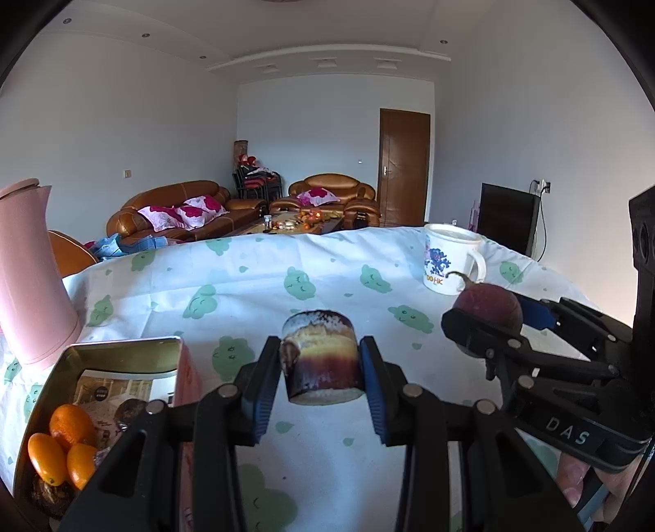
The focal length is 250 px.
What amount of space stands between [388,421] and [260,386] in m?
0.045

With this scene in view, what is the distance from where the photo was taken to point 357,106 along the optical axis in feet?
11.275

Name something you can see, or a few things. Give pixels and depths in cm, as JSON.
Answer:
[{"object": "tin box", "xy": [123, 352], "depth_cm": 17.5}]

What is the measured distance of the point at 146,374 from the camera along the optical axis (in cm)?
19.2

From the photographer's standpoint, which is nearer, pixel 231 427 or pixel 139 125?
pixel 231 427

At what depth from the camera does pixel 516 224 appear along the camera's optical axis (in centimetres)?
115.4

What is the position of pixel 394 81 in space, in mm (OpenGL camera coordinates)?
(1261, 3373, -3123)

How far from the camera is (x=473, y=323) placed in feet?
0.369

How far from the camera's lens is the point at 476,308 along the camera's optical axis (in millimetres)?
120

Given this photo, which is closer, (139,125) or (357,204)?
(139,125)

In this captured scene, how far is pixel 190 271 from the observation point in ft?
1.120

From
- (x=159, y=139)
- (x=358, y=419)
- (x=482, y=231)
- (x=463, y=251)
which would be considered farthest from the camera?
(x=159, y=139)

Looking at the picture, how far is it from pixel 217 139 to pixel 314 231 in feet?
9.671

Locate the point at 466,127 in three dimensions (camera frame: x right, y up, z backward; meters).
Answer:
(1.741, 1.832, -2.205)

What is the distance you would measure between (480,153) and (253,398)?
2884 millimetres

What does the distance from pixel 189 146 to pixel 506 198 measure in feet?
12.233

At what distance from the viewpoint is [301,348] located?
0.332ft

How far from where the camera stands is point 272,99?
356.4 cm
